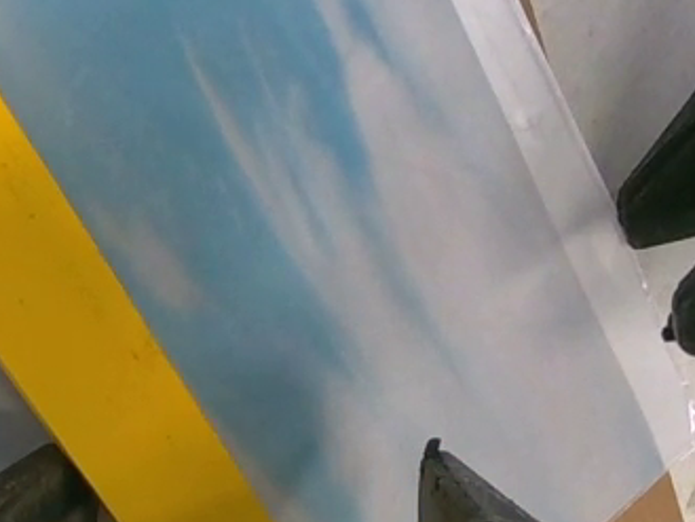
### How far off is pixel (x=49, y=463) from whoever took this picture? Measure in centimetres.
12.5

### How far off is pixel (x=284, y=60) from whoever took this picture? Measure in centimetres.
17.2

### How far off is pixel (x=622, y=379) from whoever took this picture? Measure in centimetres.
22.2

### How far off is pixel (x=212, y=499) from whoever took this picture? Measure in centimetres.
14.1

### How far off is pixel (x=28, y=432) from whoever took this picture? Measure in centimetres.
14.5

